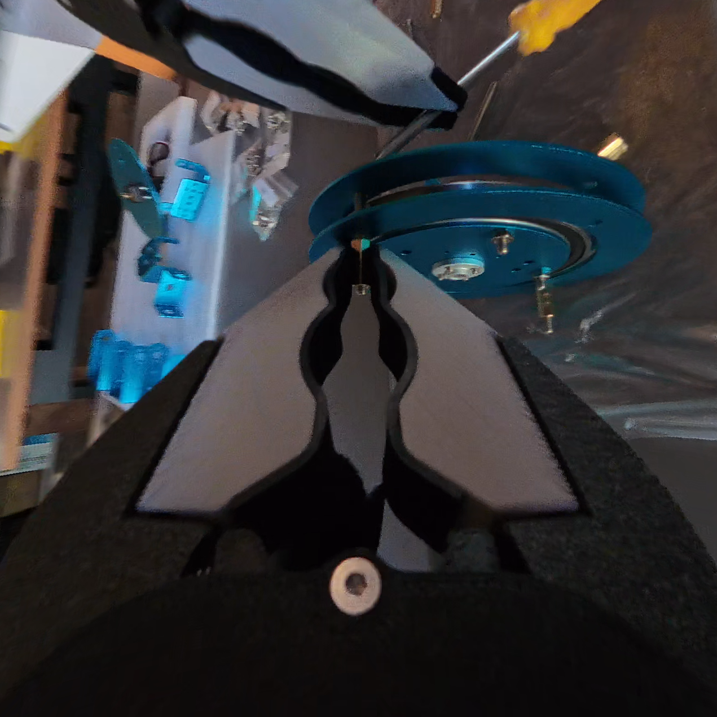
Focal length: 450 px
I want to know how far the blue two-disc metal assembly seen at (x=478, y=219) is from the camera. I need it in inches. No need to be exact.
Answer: 5 in from the camera.
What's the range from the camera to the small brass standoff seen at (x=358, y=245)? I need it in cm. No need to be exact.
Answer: Its depth is about 13 cm.
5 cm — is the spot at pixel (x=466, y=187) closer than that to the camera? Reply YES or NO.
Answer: NO
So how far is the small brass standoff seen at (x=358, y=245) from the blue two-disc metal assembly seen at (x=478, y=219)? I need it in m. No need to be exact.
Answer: Just about 0.04 m.
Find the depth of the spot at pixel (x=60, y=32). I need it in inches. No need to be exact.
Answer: Roughly 19 in from the viewpoint.
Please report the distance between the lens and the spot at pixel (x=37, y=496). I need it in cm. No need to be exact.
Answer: 394 cm or so.
